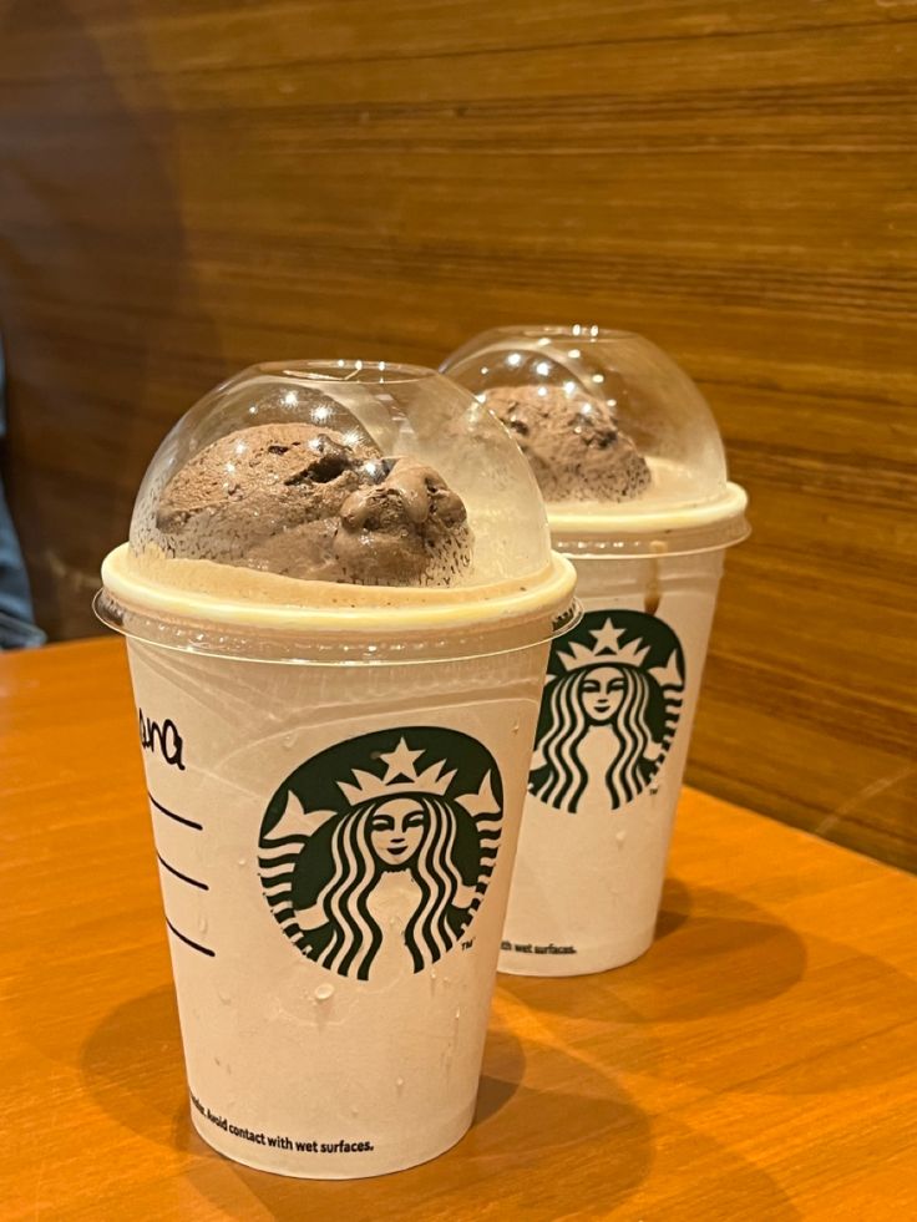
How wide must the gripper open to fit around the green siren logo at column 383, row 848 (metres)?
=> That'd be about 0.054 m.
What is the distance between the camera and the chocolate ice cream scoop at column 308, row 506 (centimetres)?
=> Close to 42.1 cm.
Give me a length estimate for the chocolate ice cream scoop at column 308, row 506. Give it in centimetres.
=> My estimate is 6.0 cm.
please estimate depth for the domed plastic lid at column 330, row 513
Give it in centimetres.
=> I'd say 42.2 cm.
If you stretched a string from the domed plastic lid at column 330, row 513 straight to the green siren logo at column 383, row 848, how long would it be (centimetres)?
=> It's about 6.7 cm.
